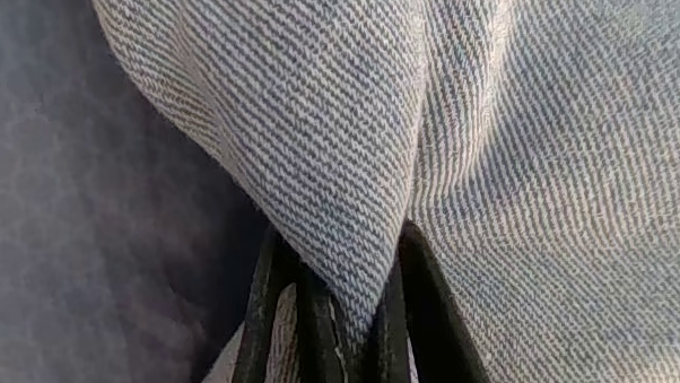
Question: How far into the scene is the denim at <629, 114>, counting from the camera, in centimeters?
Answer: 14.6 cm.

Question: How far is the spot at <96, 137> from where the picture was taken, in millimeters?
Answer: 123 mm.

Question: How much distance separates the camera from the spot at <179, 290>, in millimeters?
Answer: 138 mm.

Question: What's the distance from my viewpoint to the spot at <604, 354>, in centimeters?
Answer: 15.9 cm.

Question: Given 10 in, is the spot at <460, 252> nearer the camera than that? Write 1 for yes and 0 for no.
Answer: 1

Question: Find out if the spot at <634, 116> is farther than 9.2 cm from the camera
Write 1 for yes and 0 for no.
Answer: 1

